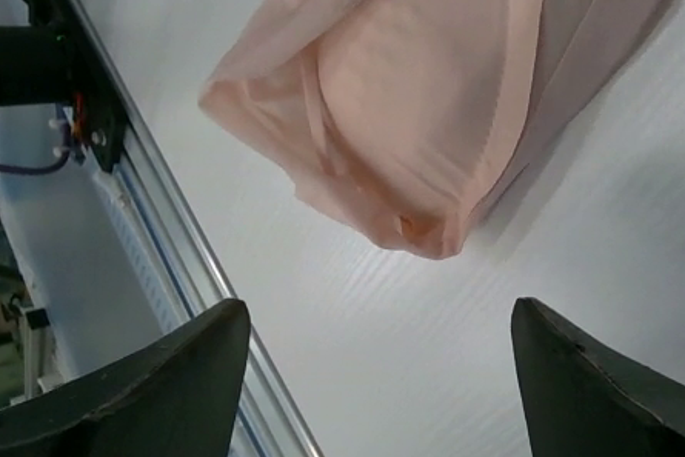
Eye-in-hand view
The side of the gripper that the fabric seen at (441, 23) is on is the right.
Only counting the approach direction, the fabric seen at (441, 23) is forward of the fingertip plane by 3 inches.
